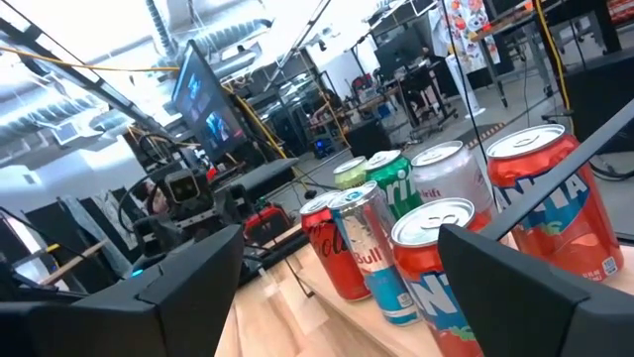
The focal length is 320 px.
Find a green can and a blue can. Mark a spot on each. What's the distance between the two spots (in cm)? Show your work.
Green can: at (388, 169), depth ≈ 40.5 cm
Blue can: at (362, 214), depth ≈ 28.9 cm
Offset in the image plane ≈ 6.7 cm
Depth offset = 40.5 - 28.9 = 11.6 cm
Total distance = √(offset in the image plane² + depth offset²) = √(6.7² + 11.6²) = 13.4 cm
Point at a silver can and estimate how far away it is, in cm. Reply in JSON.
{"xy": [448, 177], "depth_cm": 31.8}
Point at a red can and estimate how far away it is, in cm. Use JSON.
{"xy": [565, 233], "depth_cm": 24.0}
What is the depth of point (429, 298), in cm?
20.0
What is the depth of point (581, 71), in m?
1.748
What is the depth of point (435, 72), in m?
4.525
